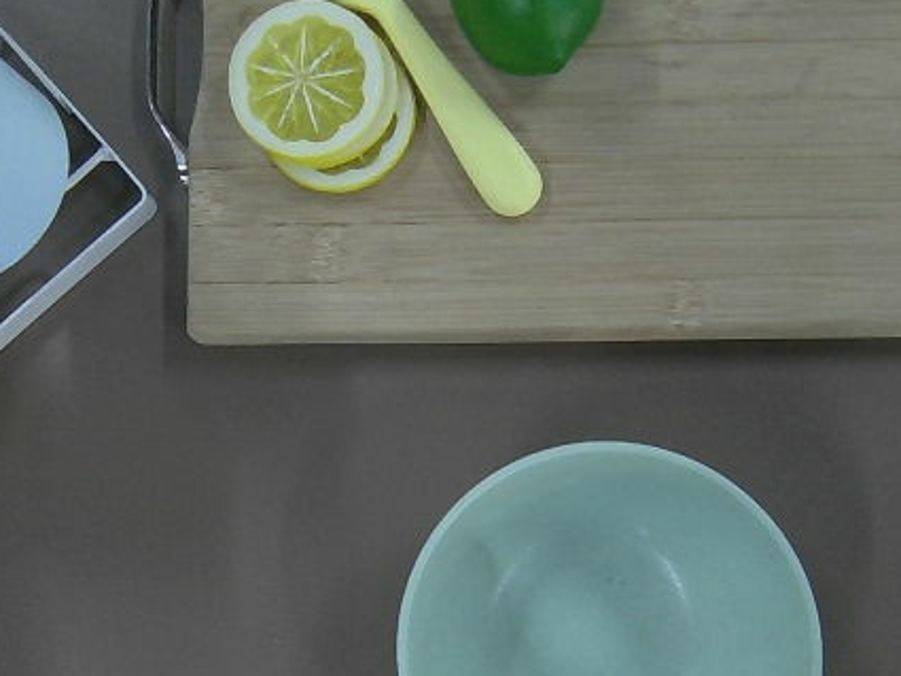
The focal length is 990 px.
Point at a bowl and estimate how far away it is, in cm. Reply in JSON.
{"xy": [613, 636], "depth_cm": 37.3}
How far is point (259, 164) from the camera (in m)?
0.381
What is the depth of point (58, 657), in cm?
38.8
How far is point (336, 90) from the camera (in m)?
0.364
